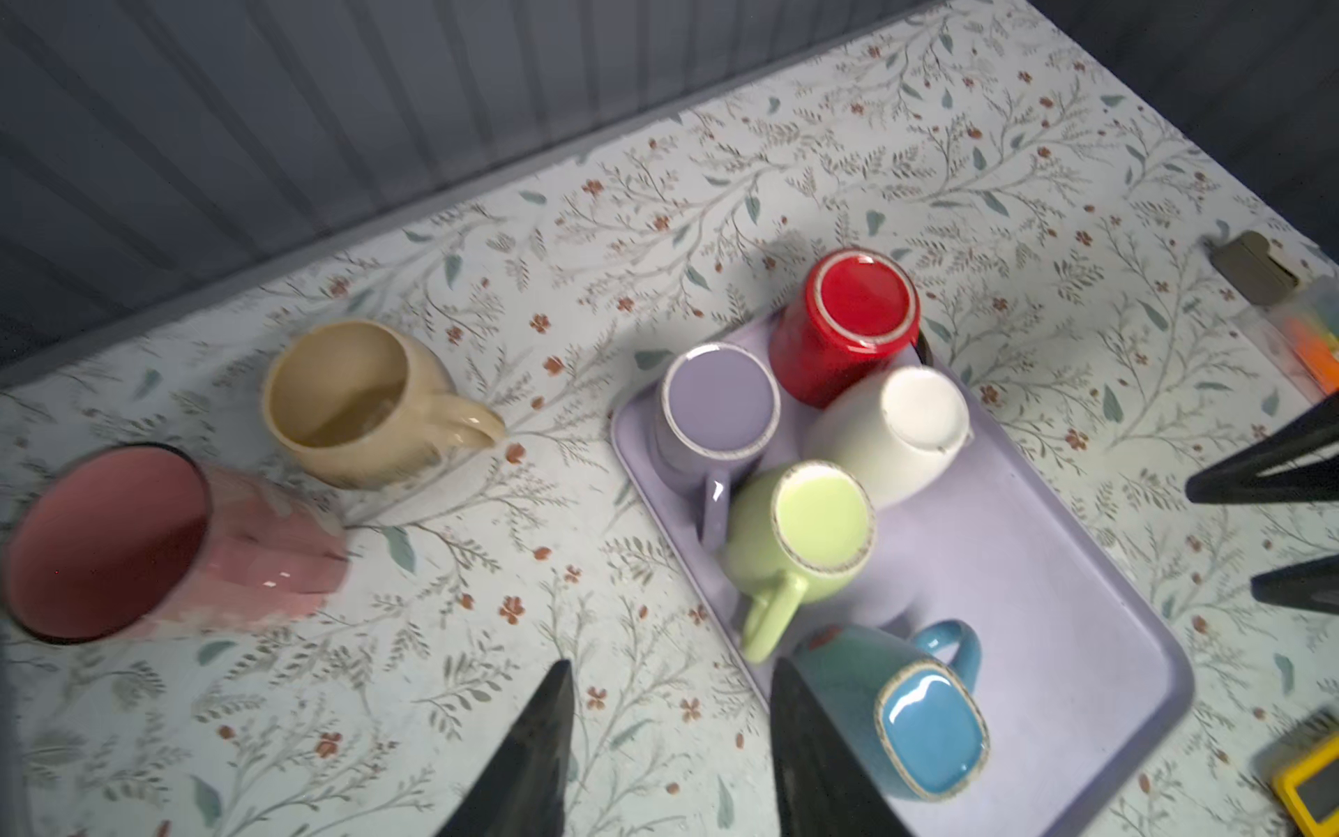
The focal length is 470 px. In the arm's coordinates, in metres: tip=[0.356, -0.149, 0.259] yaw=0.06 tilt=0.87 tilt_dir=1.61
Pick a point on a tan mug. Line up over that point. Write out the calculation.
Tan mug: at (365, 411)
Where the gripper would land: (657, 650)
Gap right in the picture ~ -0.221 m
Gap up in the picture ~ 0.156 m
Picture right, in the arm's axes = (cos(yaw), sin(yaw)) = (cos(0.06), sin(0.06)) = (0.998, 0.060)
Picture up, in the arm's axes = (-sin(yaw), cos(yaw)) = (-0.060, 0.998)
Move = gap right * picture right + gap up * picture up = -0.221 * (0.998, 0.060) + 0.156 * (-0.060, 0.998) = (-0.230, 0.142) m
Target = tip + move = (0.356, -0.149) + (-0.230, 0.142) = (0.126, -0.007) m
Length of the move = sqrt((-0.230)**2 + 0.142**2) = 0.270 m
Already lined up (within 0.02 m)? 0.270 >= 0.02, so no
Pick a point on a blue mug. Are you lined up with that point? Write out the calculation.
Blue mug: at (899, 704)
Where the gripper would land: (657, 650)
Gap right in the picture ~ 0.113 m
Gap up in the picture ~ -0.020 m
Picture right, in the arm's axes = (cos(yaw), sin(yaw)) = (cos(0.06), sin(0.06)) = (0.998, 0.060)
Picture up, in the arm's axes = (-sin(yaw), cos(yaw)) = (-0.060, 0.998)
Move = gap right * picture right + gap up * picture up = 0.113 * (0.998, 0.060) + (-0.020) * (-0.060, 0.998) = (0.114, -0.013) m
Target = tip + move = (0.356, -0.149) + (0.114, -0.013) = (0.470, -0.162) m
Length of the move = sqrt(0.114**2 + (-0.013)**2) = 0.115 m
Lined up (within 0.02 m)? 0.115 >= 0.02, so no
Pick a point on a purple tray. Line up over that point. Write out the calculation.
Purple tray: at (987, 556)
Where the gripper would land: (657, 650)
Gap right in the picture ~ 0.246 m
Gap up in the picture ~ 0.057 m
Picture right, in the arm's axes = (cos(yaw), sin(yaw)) = (cos(0.06), sin(0.06)) = (0.998, 0.060)
Picture up, in the arm's axes = (-sin(yaw), cos(yaw)) = (-0.060, 0.998)
Move = gap right * picture right + gap up * picture up = 0.246 * (0.998, 0.060) + 0.057 * (-0.060, 0.998) = (0.242, 0.072) m
Target = tip + move = (0.356, -0.149) + (0.242, 0.072) = (0.598, -0.077) m
Length of the move = sqrt(0.242**2 + 0.072**2) = 0.252 m
Already lined up (within 0.02 m)? 0.252 >= 0.02, so no
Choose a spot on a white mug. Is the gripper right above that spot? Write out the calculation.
White mug: at (895, 428)
Where the gripper would land: (657, 650)
Gap right in the picture ~ 0.136 m
Gap up in the picture ~ 0.110 m
Picture right, in the arm's axes = (cos(yaw), sin(yaw)) = (cos(0.06), sin(0.06)) = (0.998, 0.060)
Picture up, in the arm's axes = (-sin(yaw), cos(yaw)) = (-0.060, 0.998)
Move = gap right * picture right + gap up * picture up = 0.136 * (0.998, 0.060) + 0.110 * (-0.060, 0.998) = (0.129, 0.118) m
Target = tip + move = (0.356, -0.149) + (0.129, 0.118) = (0.485, -0.031) m
Length of the move = sqrt(0.129**2 + 0.118**2) = 0.175 m
Lined up (within 0.02 m)? 0.175 >= 0.02, so no
